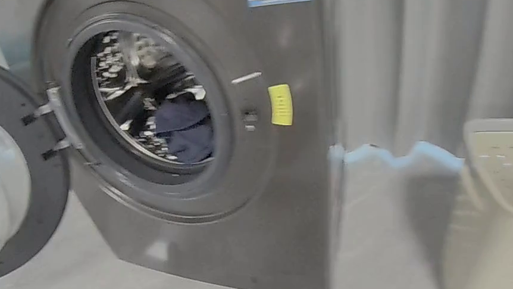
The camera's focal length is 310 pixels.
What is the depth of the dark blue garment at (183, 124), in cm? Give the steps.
True span ~ 13.9 cm
Endpoints: (182, 96), (186, 163)
Apparent span = sqrt((186 - 182)**2 + (163 - 96)**2) = 67 px
Depth = focal length * true span / apparent span = 310 * 13.9 / 67 = 64.3 cm
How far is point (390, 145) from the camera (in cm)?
100.5
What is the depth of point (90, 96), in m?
0.543
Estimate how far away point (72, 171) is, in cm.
62.2
